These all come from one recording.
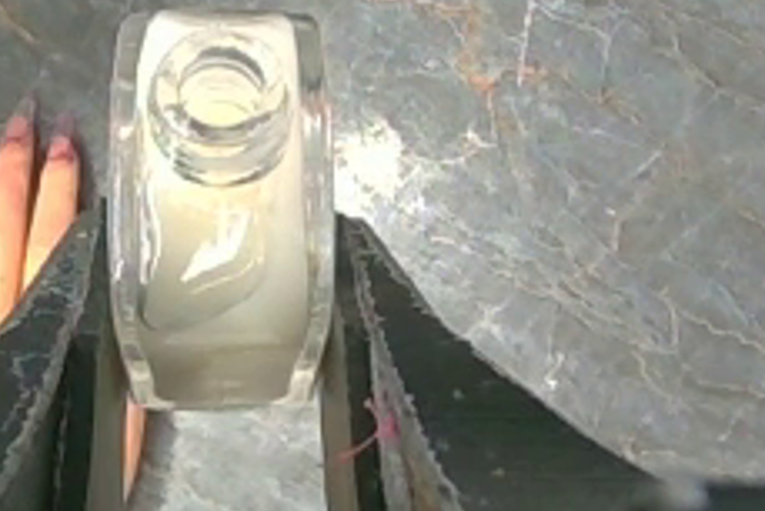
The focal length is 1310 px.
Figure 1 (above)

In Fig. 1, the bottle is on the left.
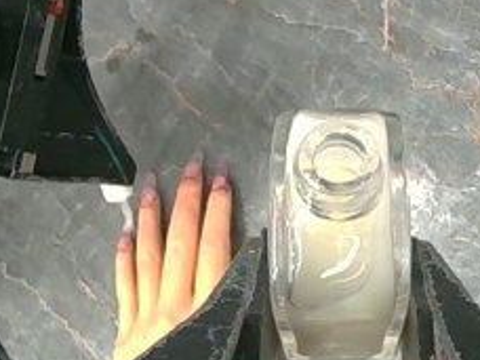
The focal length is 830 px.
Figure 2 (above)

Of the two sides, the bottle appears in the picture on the right.
